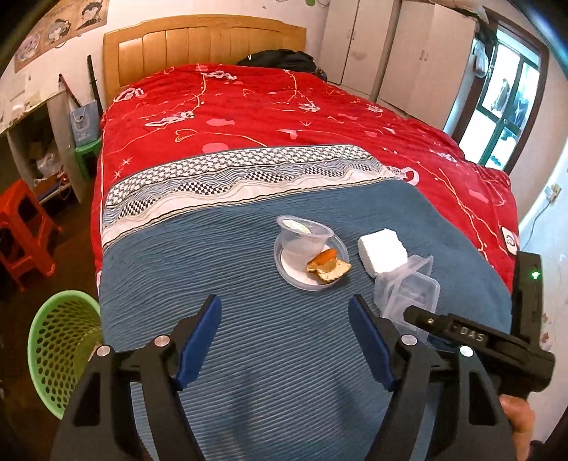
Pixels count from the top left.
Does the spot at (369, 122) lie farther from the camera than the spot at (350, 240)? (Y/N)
Y.

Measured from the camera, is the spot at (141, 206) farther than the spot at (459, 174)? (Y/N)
N.

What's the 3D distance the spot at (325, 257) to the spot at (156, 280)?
I'd say 8.0 inches.

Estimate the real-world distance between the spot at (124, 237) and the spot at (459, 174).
I get 40.7 inches.

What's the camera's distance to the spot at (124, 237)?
Close to 10.7 inches.

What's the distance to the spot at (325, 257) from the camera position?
The spot at (325, 257) sits about 10.0 inches away.

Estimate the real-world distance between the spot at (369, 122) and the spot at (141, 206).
They're about 36.4 inches apart.

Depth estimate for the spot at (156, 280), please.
Somewhere near 8.9 inches.

